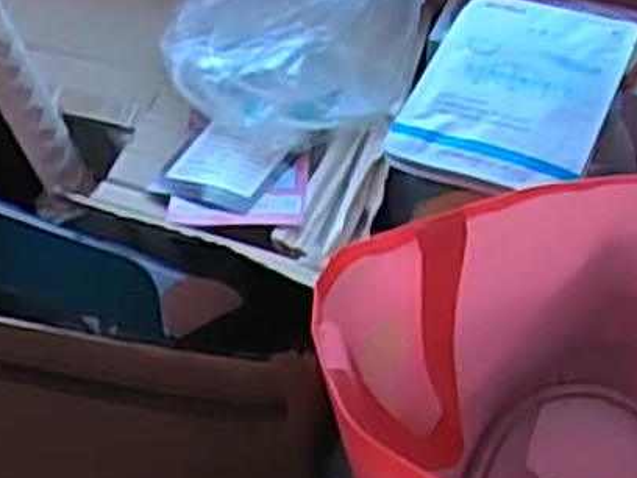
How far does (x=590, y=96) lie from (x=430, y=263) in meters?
0.200

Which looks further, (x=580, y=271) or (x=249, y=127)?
(x=249, y=127)

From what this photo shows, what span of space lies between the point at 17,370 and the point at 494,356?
30.5 cm

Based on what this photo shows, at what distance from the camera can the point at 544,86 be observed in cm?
64.6

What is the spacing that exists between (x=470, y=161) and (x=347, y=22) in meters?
0.189

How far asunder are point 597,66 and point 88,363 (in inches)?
14.76

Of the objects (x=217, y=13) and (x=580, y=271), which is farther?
(x=217, y=13)

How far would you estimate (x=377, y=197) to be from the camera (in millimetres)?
700

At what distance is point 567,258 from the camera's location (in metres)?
0.570

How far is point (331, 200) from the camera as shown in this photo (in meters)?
0.701

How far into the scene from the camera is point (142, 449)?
0.835 m

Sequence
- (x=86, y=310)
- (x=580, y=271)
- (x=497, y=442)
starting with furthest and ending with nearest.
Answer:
1. (x=86, y=310)
2. (x=497, y=442)
3. (x=580, y=271)

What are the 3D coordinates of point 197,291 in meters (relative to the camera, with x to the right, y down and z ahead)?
(-0.083, 0.036, 0.725)

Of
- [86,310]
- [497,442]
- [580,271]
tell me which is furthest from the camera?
[86,310]

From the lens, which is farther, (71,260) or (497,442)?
(71,260)

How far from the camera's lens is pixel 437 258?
51.0 centimetres

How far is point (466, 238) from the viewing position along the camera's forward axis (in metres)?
0.506

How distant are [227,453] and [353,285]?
1.223 feet

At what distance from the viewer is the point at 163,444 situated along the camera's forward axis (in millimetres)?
834

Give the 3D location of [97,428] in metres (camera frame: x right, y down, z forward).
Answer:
(-0.173, 0.149, 0.833)

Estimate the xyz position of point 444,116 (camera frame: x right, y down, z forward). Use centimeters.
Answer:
(7.8, -7.6, 64.3)

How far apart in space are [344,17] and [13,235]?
281 mm

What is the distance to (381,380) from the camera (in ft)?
1.849
